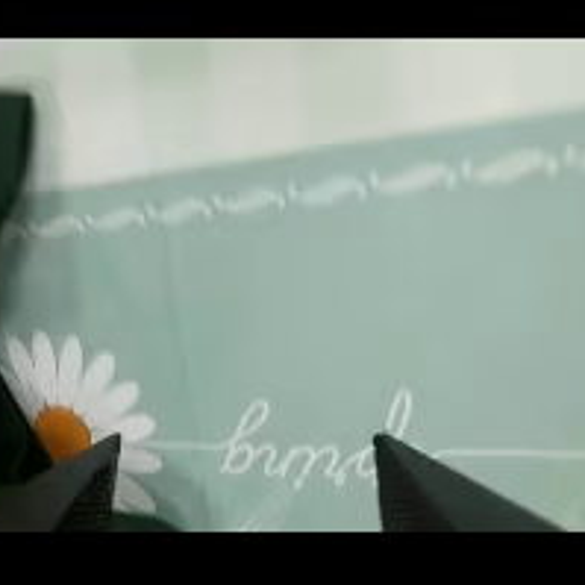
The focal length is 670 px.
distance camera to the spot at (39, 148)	336 millimeters.
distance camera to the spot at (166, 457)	340 millimeters.
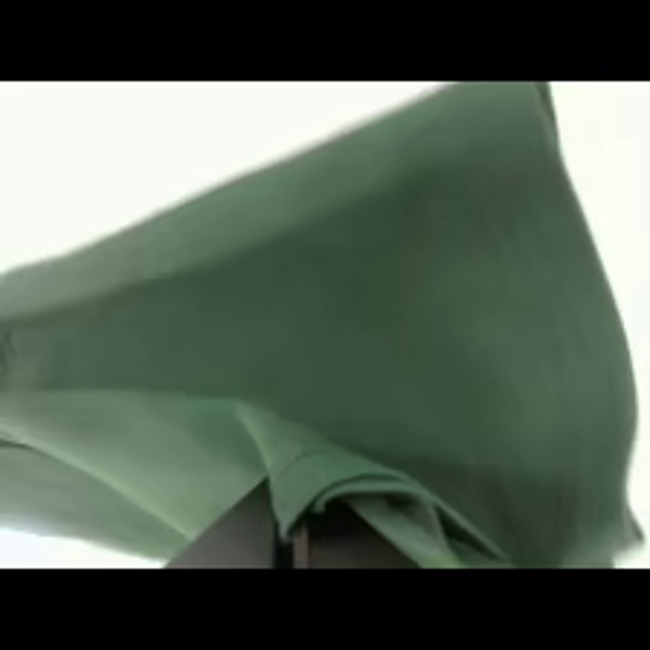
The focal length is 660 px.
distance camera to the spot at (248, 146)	253 millimeters.
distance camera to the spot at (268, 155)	249 millimeters.
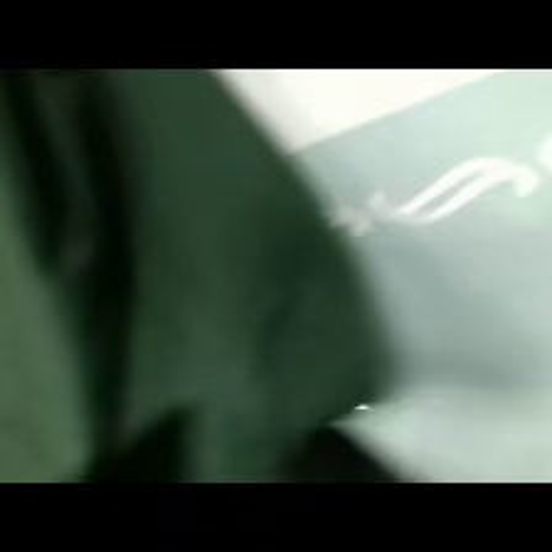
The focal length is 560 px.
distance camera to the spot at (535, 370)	139 millimeters.
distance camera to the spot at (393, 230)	137 millimeters.
